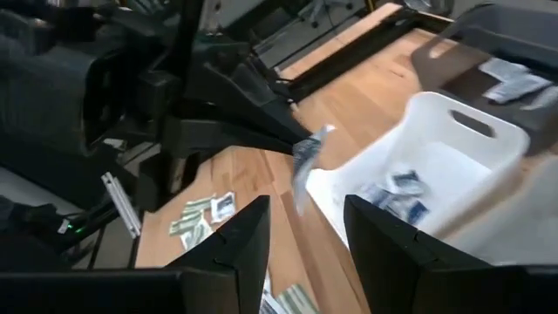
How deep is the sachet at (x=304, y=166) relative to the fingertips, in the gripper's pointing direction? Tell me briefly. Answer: The sachet at (x=304, y=166) is 0.053 meters ahead.
